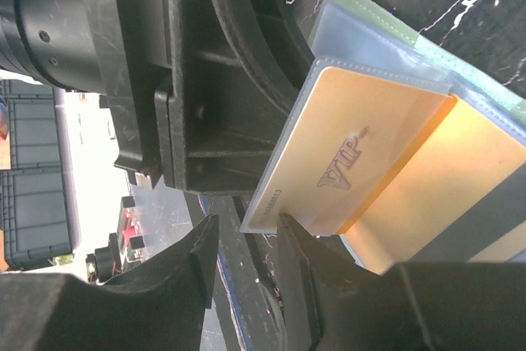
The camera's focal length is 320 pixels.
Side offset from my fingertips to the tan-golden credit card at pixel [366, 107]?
Right: 41 millimeters.
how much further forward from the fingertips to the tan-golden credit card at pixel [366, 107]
6 millimeters.
